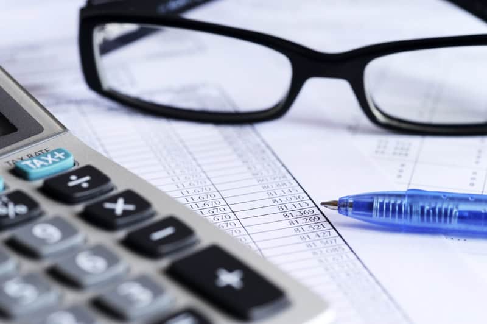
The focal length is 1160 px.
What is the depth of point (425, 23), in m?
0.382
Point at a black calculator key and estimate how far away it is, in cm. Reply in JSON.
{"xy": [228, 283], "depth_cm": 21.0}
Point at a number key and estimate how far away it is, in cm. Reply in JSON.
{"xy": [136, 298], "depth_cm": 20.5}
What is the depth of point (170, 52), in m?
0.360
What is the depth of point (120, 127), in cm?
31.0
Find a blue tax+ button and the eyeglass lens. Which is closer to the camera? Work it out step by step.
Blue tax+ button: pixel (45, 164), depth ≈ 24.0 cm
Eyeglass lens: pixel (191, 69), depth ≈ 34.9 cm
Compare the depths: 24.0 < 34.9
Answer: blue tax+ button
